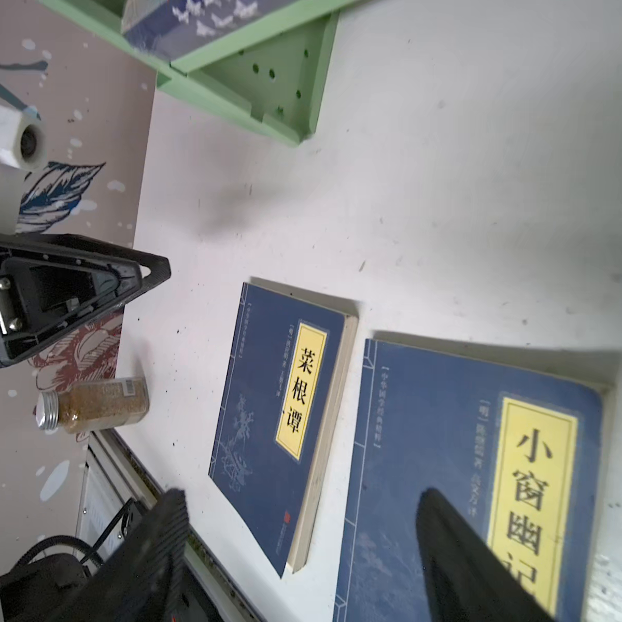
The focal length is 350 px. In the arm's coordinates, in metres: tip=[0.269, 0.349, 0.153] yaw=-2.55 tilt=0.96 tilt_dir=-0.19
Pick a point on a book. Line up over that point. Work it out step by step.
Book: pixel (292, 342)
Going straight down, the gripper lands at: (471, 434)
Gap right in the picture ≈ -0.130 m
Gap up in the picture ≈ 0.050 m
Picture right, in the arm's axes = (cos(yaw), sin(yaw)) = (cos(-2.55), sin(-2.55)) = (-0.830, -0.558)
Picture up, in the arm's axes = (-sin(yaw), cos(yaw)) = (0.558, -0.830)
Move = gap right · picture right + gap up · picture up = -0.130 · (-0.830, -0.558) + 0.050 · (0.558, -0.830) = (0.136, 0.031) m
Target = tip + move = (0.269, 0.349) + (0.136, 0.031) = (0.405, 0.380) m
Length of the move = √(0.136² + 0.031²) = 0.139 m
Lined up before moving (within 0.02 m)? 0.139 ≥ 0.02, so no
